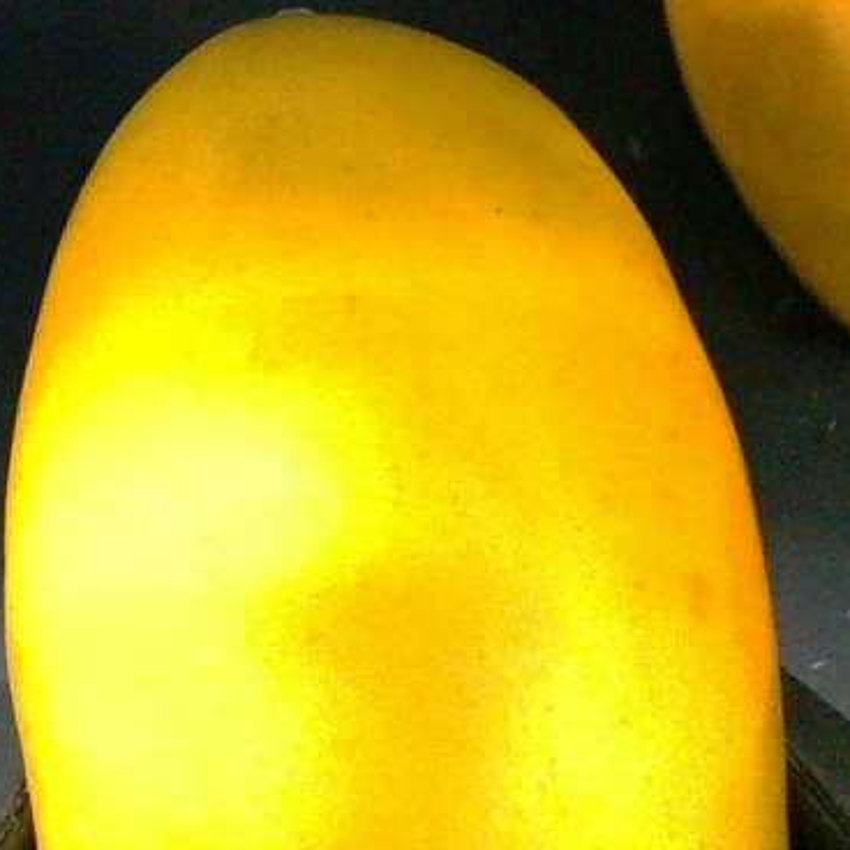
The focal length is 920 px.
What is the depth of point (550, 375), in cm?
6.4
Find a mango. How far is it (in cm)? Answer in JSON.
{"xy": [389, 483], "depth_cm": 6.0}
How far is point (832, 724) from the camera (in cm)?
7.8
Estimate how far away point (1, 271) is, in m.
0.187
